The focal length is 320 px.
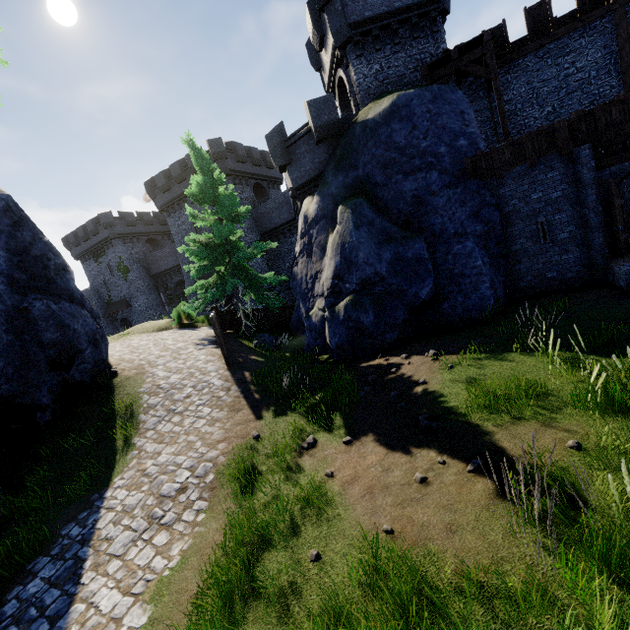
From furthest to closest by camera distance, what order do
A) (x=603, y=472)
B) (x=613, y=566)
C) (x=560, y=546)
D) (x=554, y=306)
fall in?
1. (x=554, y=306)
2. (x=603, y=472)
3. (x=560, y=546)
4. (x=613, y=566)

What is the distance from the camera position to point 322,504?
5.28 meters

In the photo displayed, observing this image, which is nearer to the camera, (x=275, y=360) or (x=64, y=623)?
(x=64, y=623)

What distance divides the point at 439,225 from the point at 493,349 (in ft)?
18.6

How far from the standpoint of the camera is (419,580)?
3.55 metres

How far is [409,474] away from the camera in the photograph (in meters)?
5.34

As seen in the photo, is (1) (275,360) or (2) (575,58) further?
(2) (575,58)

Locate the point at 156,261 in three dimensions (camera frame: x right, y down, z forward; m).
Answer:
(-21.26, -7.17, 42.12)

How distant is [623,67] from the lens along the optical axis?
14375 mm

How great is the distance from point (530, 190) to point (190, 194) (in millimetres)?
15114

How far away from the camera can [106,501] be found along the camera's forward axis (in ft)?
23.0

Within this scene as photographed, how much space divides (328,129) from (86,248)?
41.5 metres

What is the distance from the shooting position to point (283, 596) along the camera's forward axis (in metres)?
3.98

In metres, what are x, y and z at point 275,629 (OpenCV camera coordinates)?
(-0.46, 3.62, 3.63)

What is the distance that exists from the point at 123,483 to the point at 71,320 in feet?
18.8

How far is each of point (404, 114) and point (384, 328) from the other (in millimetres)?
9290

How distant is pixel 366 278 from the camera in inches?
474

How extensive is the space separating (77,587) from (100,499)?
228 cm

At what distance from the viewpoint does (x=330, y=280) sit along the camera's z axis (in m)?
13.2

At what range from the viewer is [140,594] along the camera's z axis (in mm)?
4641

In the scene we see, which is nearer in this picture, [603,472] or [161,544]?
[603,472]

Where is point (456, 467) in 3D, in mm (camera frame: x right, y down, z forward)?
(2321, 2499, 5176)

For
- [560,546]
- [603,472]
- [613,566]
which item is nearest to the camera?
[613,566]
